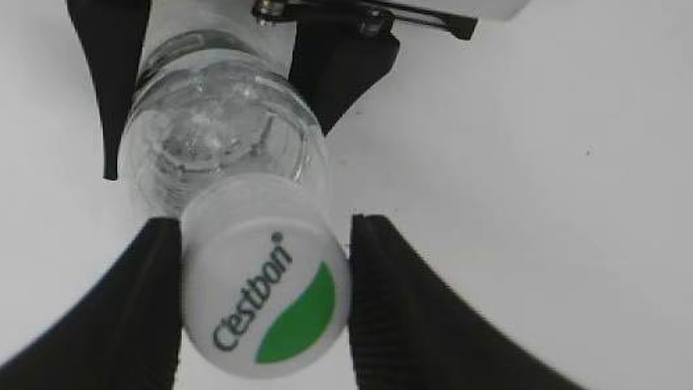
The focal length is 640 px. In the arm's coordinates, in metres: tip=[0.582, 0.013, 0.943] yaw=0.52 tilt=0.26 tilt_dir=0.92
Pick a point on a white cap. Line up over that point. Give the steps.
White cap: at (265, 287)
Going straight down, the gripper lands at: (268, 267)
Offset right in the image ≈ -0.003 m
Offset up in the image ≈ 0.002 m
Image right, in the arm's axes = (cos(yaw), sin(yaw)) = (cos(0.52), sin(0.52)) = (0.868, 0.497)
Image up, in the arm's axes = (-sin(yaw), cos(yaw)) = (-0.497, 0.868)
Move = offset right × image right + offset up × image up = -0.003 × (0.868, 0.497) + 0.002 × (-0.497, 0.868) = (-0.004, 0.000) m
Target = tip + move = (0.582, 0.013) + (-0.004, 0.000) = (0.578, 0.013) m
Distance to move = √((-0.004)² + 0.000²) = 0.004 m
Already lined up (within 0.02 m)? 0.004 < 0.02, so yes
